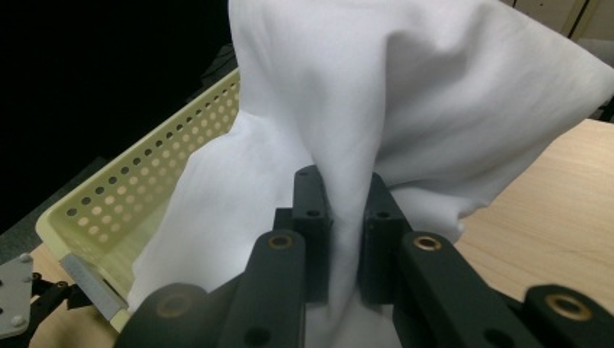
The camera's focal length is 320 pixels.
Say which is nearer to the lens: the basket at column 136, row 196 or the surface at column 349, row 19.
surface at column 349, row 19

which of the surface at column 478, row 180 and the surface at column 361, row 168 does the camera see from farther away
surface at column 478, row 180

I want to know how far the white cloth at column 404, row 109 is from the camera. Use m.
0.093

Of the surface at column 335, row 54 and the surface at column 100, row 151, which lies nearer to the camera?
surface at column 335, row 54

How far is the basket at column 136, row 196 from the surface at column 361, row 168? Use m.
0.333

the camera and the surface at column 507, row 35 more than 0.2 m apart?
No

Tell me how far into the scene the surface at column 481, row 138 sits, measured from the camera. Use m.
0.095

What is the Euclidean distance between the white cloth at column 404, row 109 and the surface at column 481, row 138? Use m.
0.025

